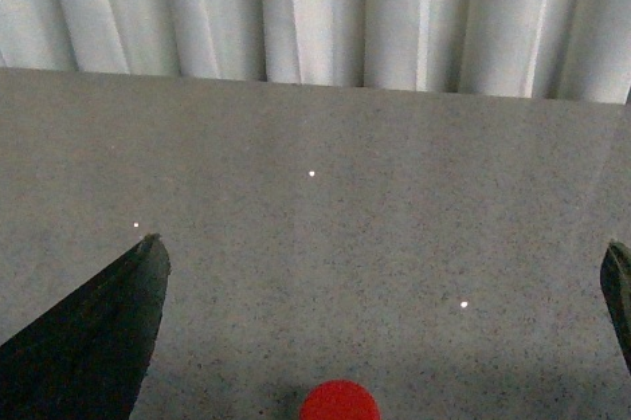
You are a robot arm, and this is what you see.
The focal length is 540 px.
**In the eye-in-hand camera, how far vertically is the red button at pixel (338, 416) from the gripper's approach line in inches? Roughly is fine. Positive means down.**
+6

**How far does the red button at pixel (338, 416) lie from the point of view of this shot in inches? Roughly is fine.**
10

